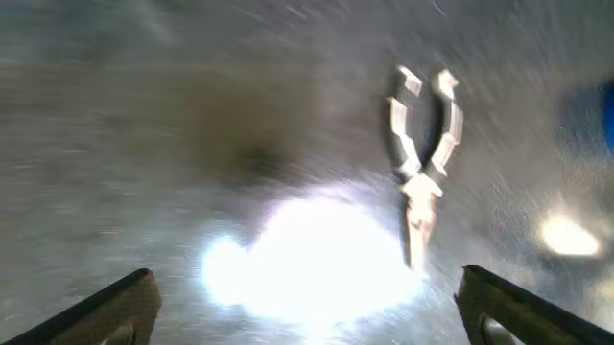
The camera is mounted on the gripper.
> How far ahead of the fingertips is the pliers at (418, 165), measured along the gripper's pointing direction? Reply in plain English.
It's 171 mm.
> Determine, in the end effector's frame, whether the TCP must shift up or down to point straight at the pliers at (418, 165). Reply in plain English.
Move the gripper down.
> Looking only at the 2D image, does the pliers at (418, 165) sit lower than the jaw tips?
No.
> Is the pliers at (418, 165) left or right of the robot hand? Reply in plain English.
Hmm, right.
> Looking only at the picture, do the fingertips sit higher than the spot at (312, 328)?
Yes.
